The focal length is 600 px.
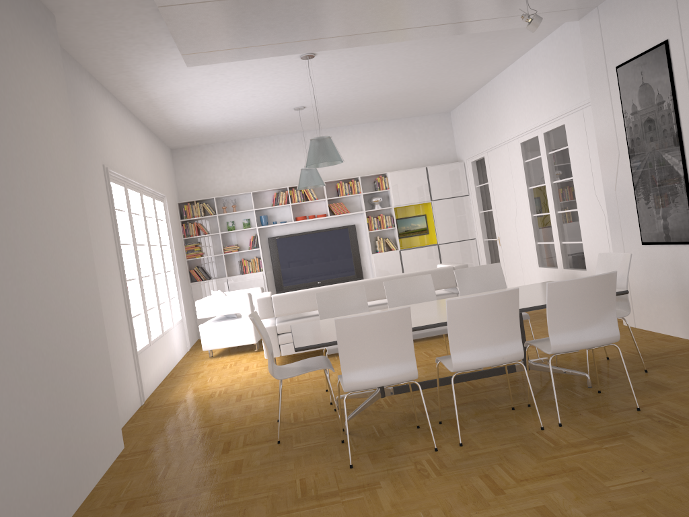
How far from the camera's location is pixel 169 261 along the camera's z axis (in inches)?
367

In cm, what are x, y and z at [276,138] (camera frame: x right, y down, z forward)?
(-128, -203, 1126)

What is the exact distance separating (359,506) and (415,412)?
3.75 ft

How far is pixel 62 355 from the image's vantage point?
3.81m

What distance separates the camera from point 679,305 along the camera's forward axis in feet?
18.1

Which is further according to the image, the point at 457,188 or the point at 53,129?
the point at 457,188

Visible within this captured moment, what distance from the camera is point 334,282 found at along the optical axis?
1121cm

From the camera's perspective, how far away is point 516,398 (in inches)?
178

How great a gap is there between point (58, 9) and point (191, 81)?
2.44m

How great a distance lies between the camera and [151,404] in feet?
20.3

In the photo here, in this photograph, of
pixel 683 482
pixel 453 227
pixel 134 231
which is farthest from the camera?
pixel 453 227

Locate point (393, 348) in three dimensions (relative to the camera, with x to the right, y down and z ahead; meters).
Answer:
(0.30, 0.63, 3.69)

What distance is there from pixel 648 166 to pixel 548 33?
257cm

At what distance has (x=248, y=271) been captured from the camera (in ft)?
35.6

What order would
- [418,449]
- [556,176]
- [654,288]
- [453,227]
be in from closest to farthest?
[418,449] → [654,288] → [556,176] → [453,227]

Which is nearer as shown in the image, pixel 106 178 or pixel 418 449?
pixel 418 449

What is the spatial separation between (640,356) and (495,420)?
1420mm

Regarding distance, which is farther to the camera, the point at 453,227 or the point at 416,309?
the point at 453,227

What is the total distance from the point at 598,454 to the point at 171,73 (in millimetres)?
5616

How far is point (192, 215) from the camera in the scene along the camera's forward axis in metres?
10.8

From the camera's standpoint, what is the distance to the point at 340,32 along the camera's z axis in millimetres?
5646

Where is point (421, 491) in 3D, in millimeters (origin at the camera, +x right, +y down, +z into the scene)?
(411, 1310, 3181)

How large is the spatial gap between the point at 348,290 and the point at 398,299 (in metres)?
0.49
